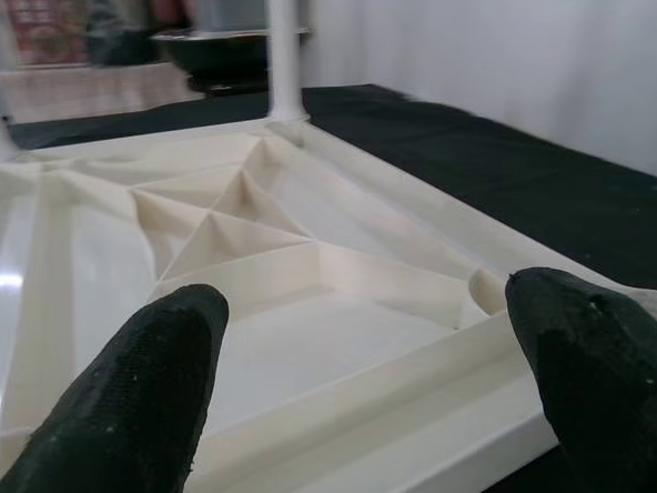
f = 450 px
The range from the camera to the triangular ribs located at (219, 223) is 0.339 metres.
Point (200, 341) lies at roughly 0.084 metres from the camera.
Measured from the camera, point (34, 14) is 1.134 metres away.
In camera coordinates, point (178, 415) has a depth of 0.072 metres.
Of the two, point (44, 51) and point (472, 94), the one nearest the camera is point (472, 94).
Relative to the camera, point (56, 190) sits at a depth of 0.432 metres.
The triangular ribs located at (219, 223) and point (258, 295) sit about 0.078 metres from each other.
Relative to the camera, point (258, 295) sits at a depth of 0.289 metres.
